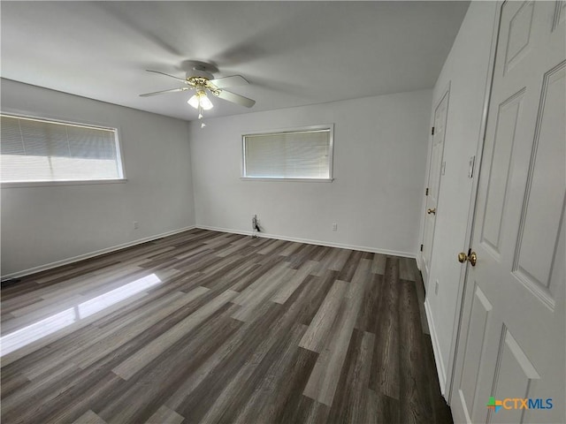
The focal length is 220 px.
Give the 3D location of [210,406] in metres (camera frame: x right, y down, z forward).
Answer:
(-0.43, 1.14, 1.32)

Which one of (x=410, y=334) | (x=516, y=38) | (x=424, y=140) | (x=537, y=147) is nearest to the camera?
(x=537, y=147)

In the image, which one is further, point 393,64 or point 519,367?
point 393,64

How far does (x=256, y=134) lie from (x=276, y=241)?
2.08 m

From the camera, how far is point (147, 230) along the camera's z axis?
4.35m

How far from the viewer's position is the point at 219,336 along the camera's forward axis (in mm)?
1856

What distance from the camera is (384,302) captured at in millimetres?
2307

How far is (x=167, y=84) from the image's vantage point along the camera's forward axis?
282 cm

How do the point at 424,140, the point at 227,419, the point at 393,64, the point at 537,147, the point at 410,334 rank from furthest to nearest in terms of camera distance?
the point at 424,140
the point at 393,64
the point at 410,334
the point at 227,419
the point at 537,147

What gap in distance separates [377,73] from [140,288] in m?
3.68

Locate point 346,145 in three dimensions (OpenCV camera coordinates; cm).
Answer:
(101, -107, 360)

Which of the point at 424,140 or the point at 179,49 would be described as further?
the point at 424,140

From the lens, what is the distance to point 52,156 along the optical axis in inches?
122

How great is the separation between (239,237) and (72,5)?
12.1 feet

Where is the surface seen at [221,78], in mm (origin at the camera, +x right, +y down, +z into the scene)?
(-659, -1437, 2410)

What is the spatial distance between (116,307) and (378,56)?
3.56 meters

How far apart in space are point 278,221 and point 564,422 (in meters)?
3.97

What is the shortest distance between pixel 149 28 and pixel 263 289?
2580 mm

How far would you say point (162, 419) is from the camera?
1.25 m

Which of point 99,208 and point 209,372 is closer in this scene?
point 209,372

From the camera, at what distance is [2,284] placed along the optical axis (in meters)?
2.70

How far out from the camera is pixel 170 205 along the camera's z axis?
4.77 meters

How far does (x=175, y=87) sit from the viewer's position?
9.61ft
